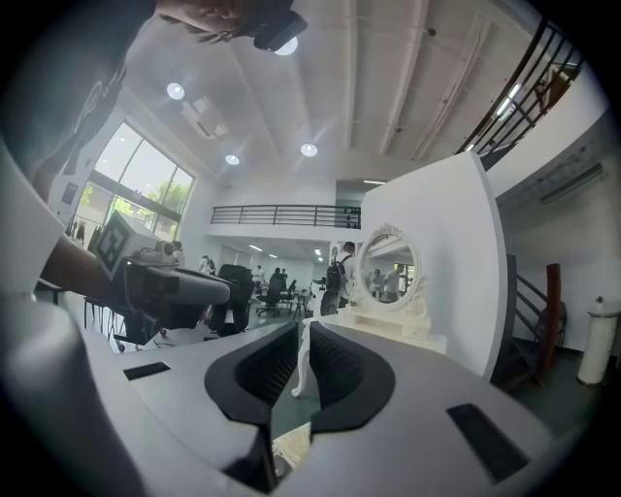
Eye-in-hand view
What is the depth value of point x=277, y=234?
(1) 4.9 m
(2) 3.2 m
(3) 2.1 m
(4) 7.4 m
(1) 4.9 m
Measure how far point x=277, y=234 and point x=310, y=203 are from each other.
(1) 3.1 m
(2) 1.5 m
(2) 1.5 m
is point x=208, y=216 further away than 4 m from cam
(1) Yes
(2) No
(1) Yes
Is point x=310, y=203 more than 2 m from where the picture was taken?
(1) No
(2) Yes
(2) Yes
